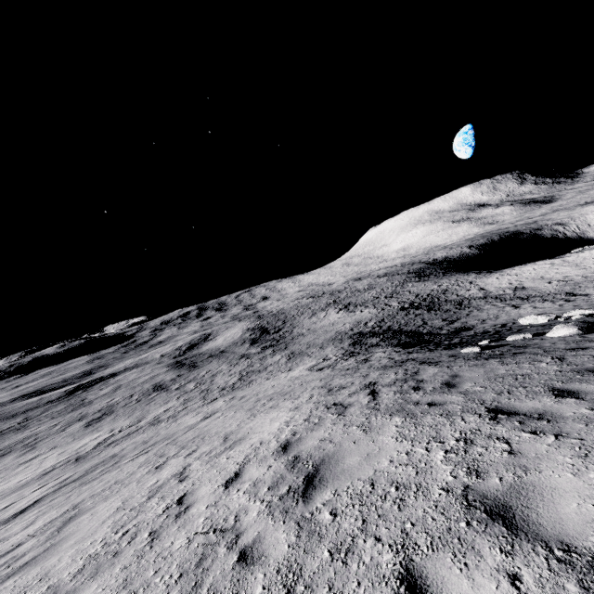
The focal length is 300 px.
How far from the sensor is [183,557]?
3.88m

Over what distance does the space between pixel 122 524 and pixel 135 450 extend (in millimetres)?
9755

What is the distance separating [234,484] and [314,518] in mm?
2291

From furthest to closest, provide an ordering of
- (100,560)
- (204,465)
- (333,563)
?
(204,465), (100,560), (333,563)

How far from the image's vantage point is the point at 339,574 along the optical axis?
2760mm

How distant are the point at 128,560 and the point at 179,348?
7550 centimetres

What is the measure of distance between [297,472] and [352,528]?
5.99 ft

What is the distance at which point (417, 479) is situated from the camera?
3.68 meters

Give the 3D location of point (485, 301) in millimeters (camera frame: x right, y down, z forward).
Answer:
(22993, 508, 36156)

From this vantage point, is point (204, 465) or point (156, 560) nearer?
point (156, 560)

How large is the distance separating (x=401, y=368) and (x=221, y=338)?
64393mm

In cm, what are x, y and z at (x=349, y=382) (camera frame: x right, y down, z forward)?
(193, 317, 1095)

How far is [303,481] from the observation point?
15.2 ft

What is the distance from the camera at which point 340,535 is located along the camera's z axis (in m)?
3.24

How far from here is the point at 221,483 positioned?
5.68 m

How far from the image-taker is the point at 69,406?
4319 cm

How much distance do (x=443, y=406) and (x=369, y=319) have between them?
3936 centimetres

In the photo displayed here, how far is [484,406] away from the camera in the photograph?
5.02 meters

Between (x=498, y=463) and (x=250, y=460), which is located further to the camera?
(x=250, y=460)

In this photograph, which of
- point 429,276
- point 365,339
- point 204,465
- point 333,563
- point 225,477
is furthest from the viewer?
point 429,276

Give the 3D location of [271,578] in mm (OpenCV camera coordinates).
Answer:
(-258, 2849, 3004)

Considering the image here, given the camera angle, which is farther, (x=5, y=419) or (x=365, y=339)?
(x=5, y=419)

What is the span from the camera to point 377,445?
4859 millimetres
